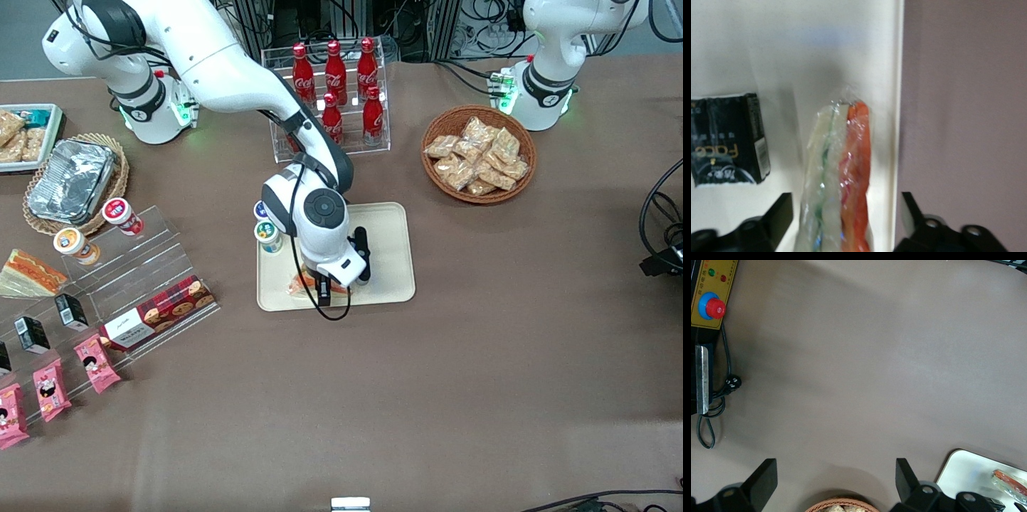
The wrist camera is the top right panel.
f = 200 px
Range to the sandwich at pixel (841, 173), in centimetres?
Close to 13.8 centimetres.
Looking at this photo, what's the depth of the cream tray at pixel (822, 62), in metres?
The depth is 0.171 metres.
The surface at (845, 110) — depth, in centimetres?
Depth: 15.5 centimetres.
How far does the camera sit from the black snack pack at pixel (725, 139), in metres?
Approximately 0.154 metres.
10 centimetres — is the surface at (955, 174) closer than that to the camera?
no
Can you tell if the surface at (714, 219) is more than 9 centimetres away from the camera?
yes
